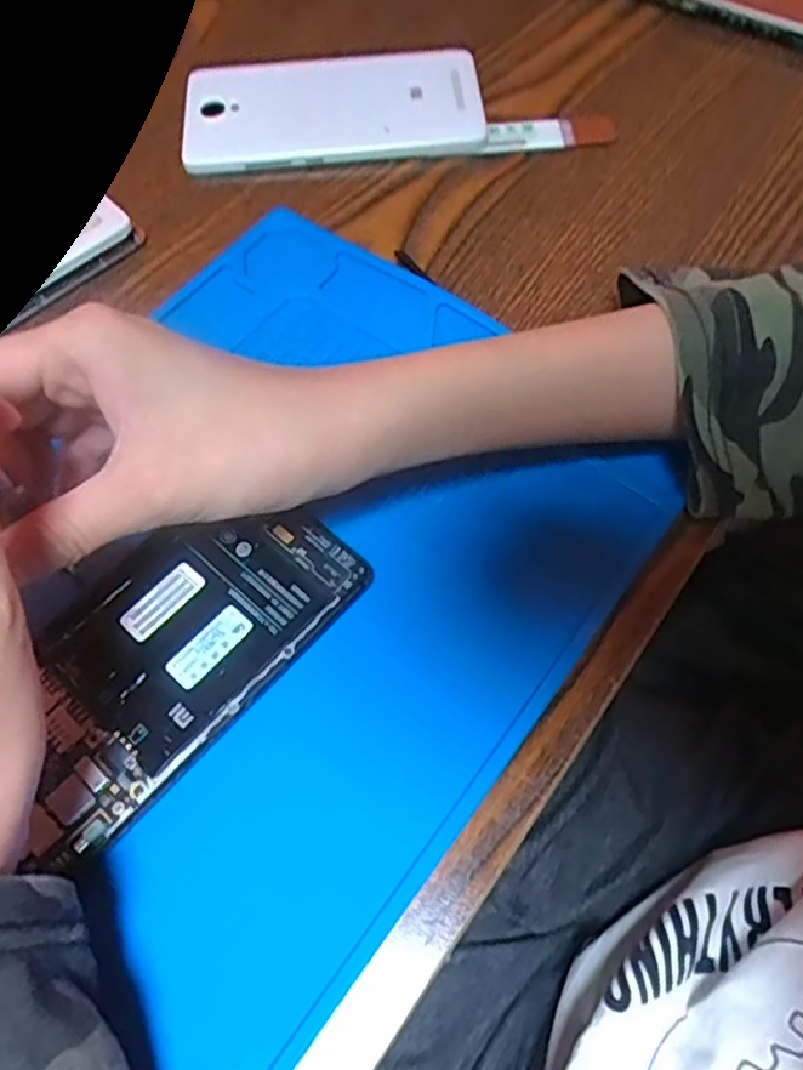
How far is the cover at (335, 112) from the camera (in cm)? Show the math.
Endpoints: (184, 126), (483, 100)
True size ~ 15.2 cm
Apparent size = sqrt((483 - 184)**2 + (126 - 100)**2) = 300 px
Focal length ~ 750 px
Depth = focal length * true size / apparent size = 750 * 15.2 / 300 = 38.0 cm
